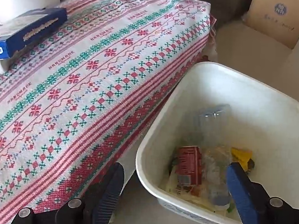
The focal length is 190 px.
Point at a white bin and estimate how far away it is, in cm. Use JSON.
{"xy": [285, 106], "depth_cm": 28.8}
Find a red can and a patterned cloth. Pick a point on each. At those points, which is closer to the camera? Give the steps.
Red can: pixel (189, 165), depth ≈ 39.1 cm
Patterned cloth: pixel (66, 94), depth ≈ 17.9 cm
Depths: 17.9 < 39.1
Answer: patterned cloth
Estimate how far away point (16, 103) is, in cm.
16.7
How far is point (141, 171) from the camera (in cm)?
19.1
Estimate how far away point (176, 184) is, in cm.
39.2
